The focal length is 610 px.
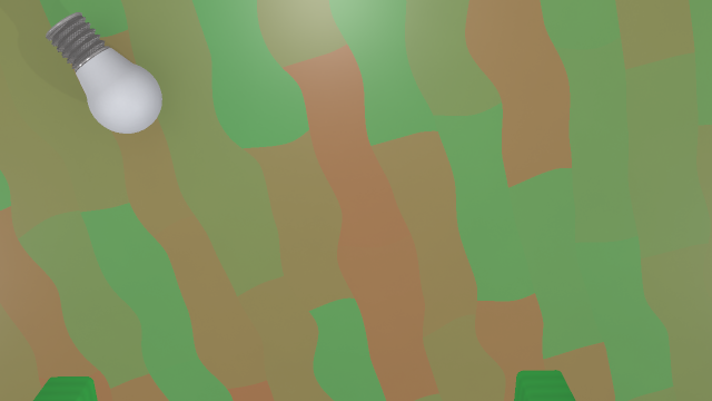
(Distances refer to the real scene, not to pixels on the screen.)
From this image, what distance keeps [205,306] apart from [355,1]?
0.517ft

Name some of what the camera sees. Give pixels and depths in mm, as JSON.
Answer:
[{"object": "bulb", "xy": [107, 78], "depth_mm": 234}]

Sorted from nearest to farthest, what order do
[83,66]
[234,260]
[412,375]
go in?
[83,66] < [234,260] < [412,375]

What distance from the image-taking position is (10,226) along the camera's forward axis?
0.281 meters

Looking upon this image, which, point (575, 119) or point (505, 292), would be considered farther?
point (505, 292)

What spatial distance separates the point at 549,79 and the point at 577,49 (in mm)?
16

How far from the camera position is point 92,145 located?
268 mm

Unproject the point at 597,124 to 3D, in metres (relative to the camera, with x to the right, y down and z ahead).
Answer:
(0.105, -0.033, 0.267)

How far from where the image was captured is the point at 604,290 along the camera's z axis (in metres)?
0.294

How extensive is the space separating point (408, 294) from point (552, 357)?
81mm

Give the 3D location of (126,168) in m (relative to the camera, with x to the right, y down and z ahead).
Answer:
(-0.102, -0.014, 0.272)

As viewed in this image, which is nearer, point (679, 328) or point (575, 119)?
point (575, 119)

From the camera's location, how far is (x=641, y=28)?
253 millimetres

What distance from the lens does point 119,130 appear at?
0.797 feet

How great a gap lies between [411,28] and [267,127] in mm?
74

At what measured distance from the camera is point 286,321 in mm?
299

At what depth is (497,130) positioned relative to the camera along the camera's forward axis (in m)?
0.267

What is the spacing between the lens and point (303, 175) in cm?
27.3
